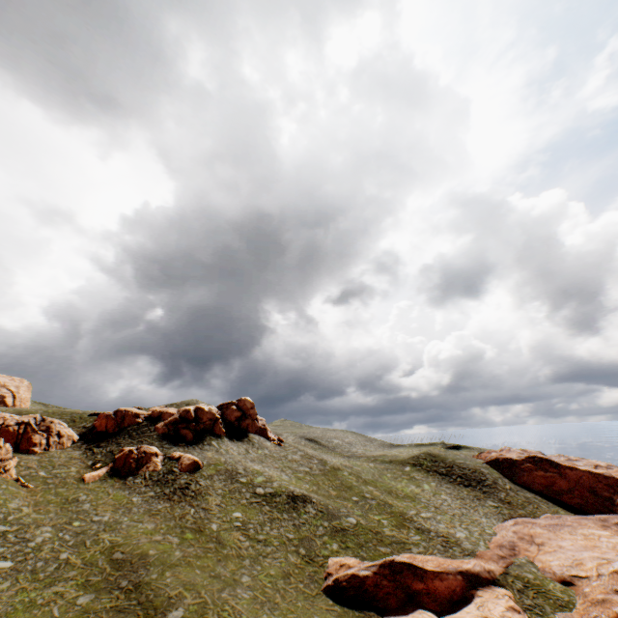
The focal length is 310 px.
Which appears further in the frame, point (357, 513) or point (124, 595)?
point (357, 513)

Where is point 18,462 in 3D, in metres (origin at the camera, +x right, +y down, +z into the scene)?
(-37.24, 19.64, 39.66)

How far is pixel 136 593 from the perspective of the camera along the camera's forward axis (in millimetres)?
24281

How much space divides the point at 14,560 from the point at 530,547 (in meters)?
54.2

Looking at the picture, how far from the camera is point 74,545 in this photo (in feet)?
93.6

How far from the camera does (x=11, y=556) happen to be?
25797 millimetres

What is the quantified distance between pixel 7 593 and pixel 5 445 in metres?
23.5

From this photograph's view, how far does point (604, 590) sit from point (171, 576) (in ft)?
131

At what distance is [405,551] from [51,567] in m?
34.2

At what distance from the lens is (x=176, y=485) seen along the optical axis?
132 feet

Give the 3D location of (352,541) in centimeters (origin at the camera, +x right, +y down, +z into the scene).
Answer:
(511, 2699, 3591)

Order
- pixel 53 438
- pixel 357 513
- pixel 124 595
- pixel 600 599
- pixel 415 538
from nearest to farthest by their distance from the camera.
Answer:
pixel 124 595 → pixel 600 599 → pixel 415 538 → pixel 357 513 → pixel 53 438

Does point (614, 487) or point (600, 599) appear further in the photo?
point (614, 487)

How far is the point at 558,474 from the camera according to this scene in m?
59.2

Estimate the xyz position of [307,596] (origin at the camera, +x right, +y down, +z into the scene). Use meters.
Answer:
(-0.13, 25.52, 27.45)

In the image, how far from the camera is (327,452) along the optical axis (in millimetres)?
76062

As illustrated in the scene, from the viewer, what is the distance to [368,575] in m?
29.4

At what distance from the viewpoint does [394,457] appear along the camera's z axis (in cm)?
7012

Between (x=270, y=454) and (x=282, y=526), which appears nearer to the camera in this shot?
(x=282, y=526)

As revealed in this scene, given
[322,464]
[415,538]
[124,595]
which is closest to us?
[124,595]

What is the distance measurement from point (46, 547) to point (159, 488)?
1297 cm

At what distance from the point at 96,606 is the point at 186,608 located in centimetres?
657

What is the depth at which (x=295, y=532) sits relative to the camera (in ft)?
118
